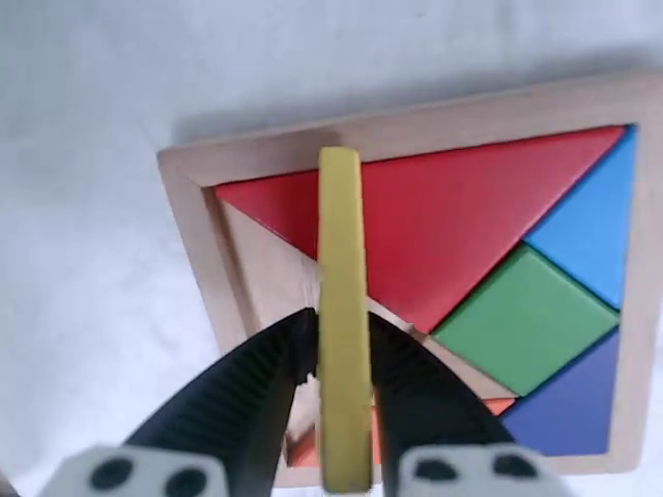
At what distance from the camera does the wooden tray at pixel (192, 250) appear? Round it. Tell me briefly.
It's 0.13 m away.
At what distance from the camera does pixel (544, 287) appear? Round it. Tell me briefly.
It's 0.12 m away.
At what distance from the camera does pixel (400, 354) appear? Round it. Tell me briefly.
It's 0.10 m away.
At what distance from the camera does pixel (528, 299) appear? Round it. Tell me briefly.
It's 0.12 m away.
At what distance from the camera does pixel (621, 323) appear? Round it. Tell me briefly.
It's 0.12 m away.
